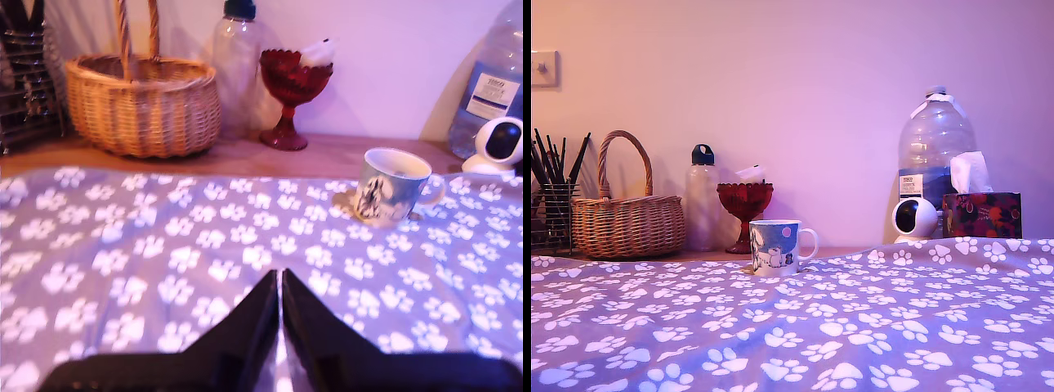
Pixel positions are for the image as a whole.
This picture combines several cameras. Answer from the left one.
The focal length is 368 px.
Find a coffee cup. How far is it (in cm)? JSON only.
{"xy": [392, 184], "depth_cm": 44.1}
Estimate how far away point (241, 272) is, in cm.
37.0
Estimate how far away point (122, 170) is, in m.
0.516
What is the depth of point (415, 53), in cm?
69.3
